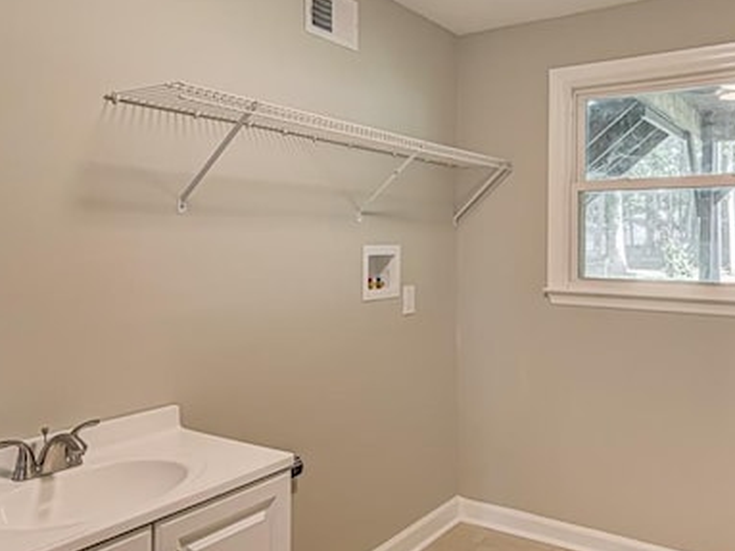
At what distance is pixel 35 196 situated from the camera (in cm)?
168

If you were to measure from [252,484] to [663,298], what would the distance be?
192cm

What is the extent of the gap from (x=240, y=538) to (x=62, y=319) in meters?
0.71

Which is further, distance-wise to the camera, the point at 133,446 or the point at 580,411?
the point at 580,411

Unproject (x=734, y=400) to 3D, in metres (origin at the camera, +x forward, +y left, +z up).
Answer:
(2.58, -1.50, -0.51)

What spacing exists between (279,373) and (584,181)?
1663 millimetres

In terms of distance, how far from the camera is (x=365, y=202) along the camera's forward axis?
8.85 ft

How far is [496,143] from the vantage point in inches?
125

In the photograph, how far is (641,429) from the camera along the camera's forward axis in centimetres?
282

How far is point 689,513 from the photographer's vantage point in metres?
2.72

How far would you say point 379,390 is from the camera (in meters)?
2.83

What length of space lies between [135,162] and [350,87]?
1003mm

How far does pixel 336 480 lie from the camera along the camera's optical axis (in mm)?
2617

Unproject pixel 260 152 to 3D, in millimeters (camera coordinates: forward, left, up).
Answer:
(2243, 359, 419)

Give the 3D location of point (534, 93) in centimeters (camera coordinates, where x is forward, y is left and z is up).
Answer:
(304, -80, 87)

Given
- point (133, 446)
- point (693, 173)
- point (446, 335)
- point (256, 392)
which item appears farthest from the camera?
point (446, 335)

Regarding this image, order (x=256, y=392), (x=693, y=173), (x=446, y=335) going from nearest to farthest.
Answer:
(x=256, y=392) < (x=693, y=173) < (x=446, y=335)

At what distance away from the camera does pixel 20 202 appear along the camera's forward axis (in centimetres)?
165

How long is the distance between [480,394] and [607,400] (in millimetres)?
646

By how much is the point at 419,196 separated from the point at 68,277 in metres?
1.67

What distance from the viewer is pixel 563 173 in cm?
298

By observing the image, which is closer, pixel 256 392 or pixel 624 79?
pixel 256 392

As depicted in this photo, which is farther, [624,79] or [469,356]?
[469,356]
